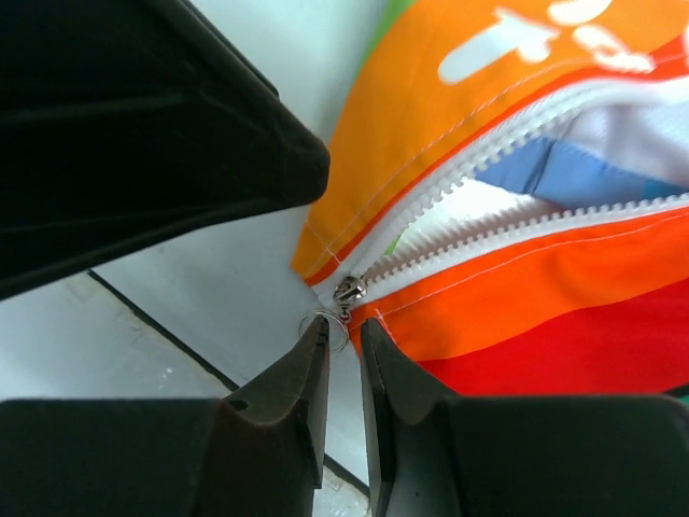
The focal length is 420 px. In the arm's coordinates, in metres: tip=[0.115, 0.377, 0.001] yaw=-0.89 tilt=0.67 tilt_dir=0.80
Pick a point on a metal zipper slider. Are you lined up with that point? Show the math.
Metal zipper slider: at (350, 290)
Where the gripper would land, going straight down: (347, 318)
Gap right in the picture ≈ 0.002 m
Gap up in the picture ≈ 0.012 m
Picture right, in the arm's axes = (cos(yaw), sin(yaw)) = (cos(-0.89), sin(-0.89)) = (0.629, -0.777)
Picture up, in the arm's axes = (-sin(yaw), cos(yaw)) = (0.777, 0.629)
Move = gap right * picture right + gap up * picture up = 0.002 * (0.629, -0.777) + 0.012 * (0.777, 0.629) = (0.011, 0.006) m
New position = tip + move = (0.115, 0.377) + (0.011, 0.006) = (0.126, 0.383) m
Length of the move = sqrt(0.011^2 + 0.006^2) = 0.013 m
Lined up (within 0.02 m)? 0.013 < 0.02, so yes
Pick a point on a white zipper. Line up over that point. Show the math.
White zipper: at (558, 108)
Where the gripper would land, going straight down: (347, 318)
Gap right in the picture ≈ 0.054 m
Gap up in the picture ≈ 0.065 m
Picture right, in the arm's axes = (cos(yaw), sin(yaw)) = (cos(-0.89), sin(-0.89)) = (0.629, -0.777)
Picture up, in the arm's axes = (-sin(yaw), cos(yaw)) = (0.777, 0.629)
Move = gap right * picture right + gap up * picture up = 0.054 * (0.629, -0.777) + 0.065 * (0.777, 0.629) = (0.084, -0.001) m
New position = tip + move = (0.115, 0.377) + (0.084, -0.001) = (0.199, 0.376) m
Length of the move = sqrt(0.084^2 + (-0.001)^2) = 0.084 m
Lined up already (within 0.02 m)? 0.084 >= 0.02, so no
